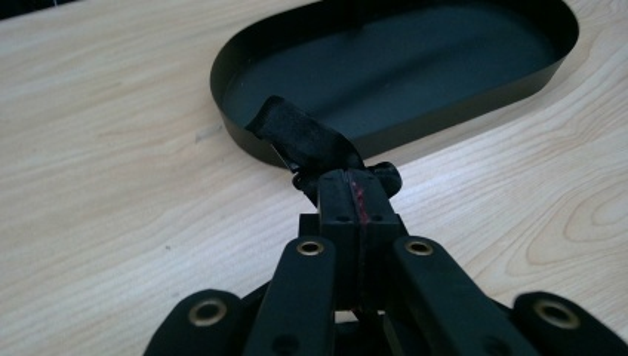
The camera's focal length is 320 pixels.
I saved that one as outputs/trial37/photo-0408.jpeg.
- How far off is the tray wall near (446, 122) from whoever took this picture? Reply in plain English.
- Somewhere near 22.9 centimeters.
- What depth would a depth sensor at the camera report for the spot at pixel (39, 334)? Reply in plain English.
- Close to 17.5 centimeters.
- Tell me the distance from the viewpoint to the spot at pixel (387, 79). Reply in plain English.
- Looks like 26.7 centimeters.
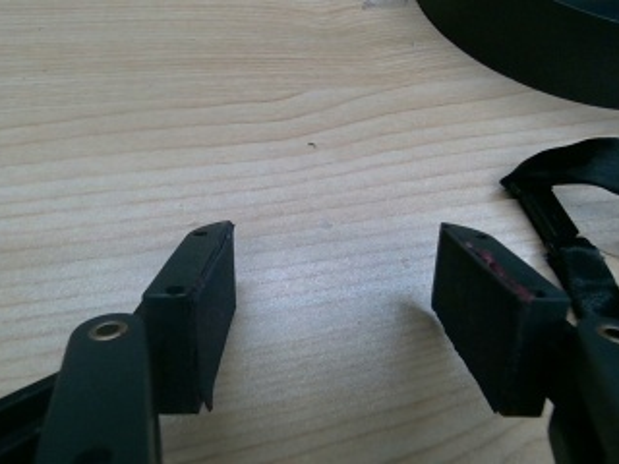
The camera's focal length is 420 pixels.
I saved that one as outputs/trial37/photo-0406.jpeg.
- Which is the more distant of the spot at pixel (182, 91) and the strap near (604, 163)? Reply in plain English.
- The farther one is the spot at pixel (182, 91).
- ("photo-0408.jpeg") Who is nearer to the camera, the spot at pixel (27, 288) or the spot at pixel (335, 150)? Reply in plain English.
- The spot at pixel (335, 150) is closer to the camera.
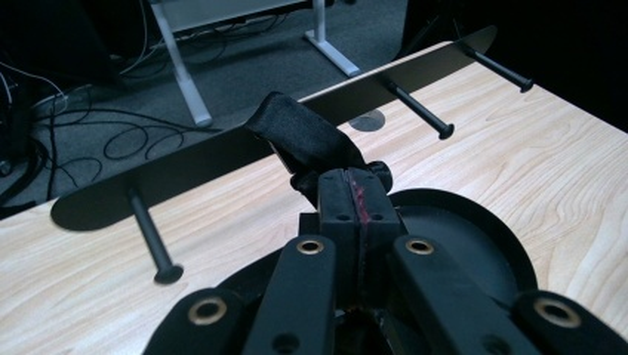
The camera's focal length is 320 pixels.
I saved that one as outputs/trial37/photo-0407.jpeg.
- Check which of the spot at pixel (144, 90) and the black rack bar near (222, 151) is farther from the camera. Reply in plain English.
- That would be the spot at pixel (144, 90).
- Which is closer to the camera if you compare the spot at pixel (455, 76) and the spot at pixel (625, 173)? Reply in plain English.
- The nearer one is the spot at pixel (625, 173).
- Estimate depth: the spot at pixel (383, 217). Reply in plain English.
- Roughly 8.4 centimeters from the viewpoint.
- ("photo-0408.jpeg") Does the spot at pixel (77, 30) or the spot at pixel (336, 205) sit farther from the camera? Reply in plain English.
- The spot at pixel (77, 30).
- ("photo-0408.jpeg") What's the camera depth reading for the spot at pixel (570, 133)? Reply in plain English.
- 22.8 centimeters or so.
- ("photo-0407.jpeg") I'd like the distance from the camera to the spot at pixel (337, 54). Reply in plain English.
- About 164.0 centimeters from the camera.
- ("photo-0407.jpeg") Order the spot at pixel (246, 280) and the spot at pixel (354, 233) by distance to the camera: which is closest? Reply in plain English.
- The spot at pixel (354, 233) is closer to the camera.
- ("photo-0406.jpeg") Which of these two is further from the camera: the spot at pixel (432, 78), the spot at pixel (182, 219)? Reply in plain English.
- The spot at pixel (432, 78) is further.
